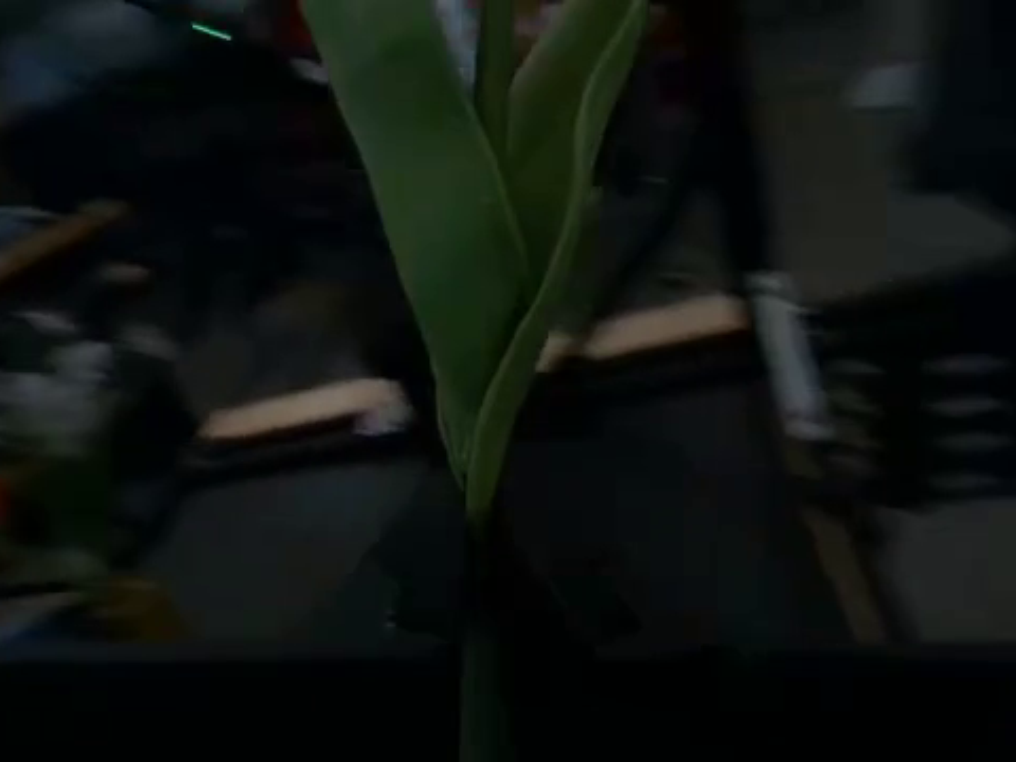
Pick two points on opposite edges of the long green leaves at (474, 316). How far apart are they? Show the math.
Physical size ≈ 6.4 cm
Edge pixels: (474, 83), (474, 515)
Size in the image = 515 - 83 = 432 px
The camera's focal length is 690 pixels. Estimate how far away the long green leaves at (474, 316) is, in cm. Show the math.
Depth = focal length * physical size / size in the image = 690 * 6.4 / 432 = 10.2 cm
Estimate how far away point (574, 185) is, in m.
0.102
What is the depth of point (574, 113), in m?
0.103
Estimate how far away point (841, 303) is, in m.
0.636
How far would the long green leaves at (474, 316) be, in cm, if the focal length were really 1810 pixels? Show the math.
Depth = focal length * physical size / size in the image = 1810 * 6.4 / 432 = 26.8 cm
